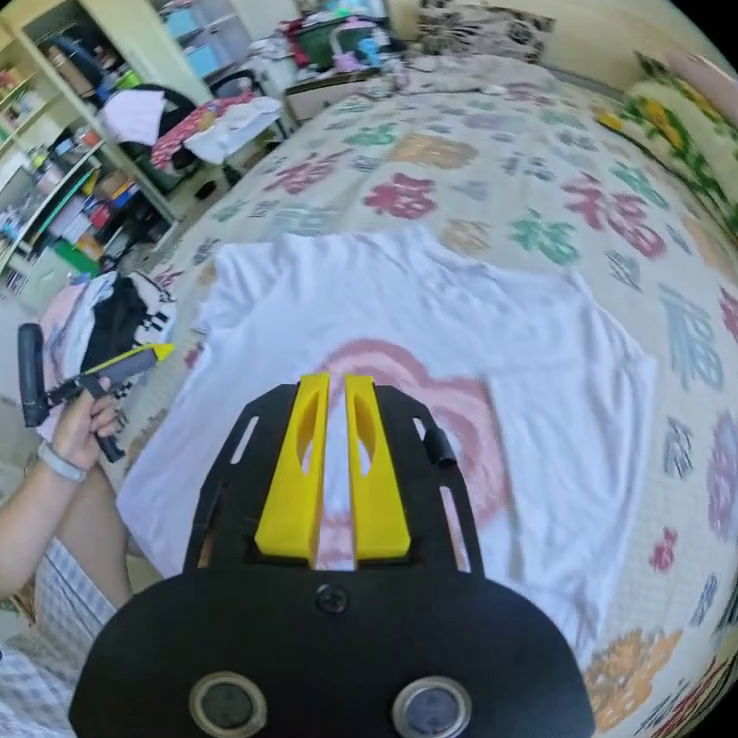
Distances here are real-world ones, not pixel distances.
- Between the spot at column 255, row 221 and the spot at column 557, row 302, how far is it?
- 59.7 cm
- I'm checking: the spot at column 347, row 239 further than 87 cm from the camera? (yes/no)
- no
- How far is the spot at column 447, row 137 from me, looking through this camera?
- 56.4 cm
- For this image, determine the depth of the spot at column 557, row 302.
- 32.2 cm
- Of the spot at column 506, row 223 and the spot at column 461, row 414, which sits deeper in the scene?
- the spot at column 506, row 223
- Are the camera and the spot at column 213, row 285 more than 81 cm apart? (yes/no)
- no
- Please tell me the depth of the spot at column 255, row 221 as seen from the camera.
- 54.9 cm
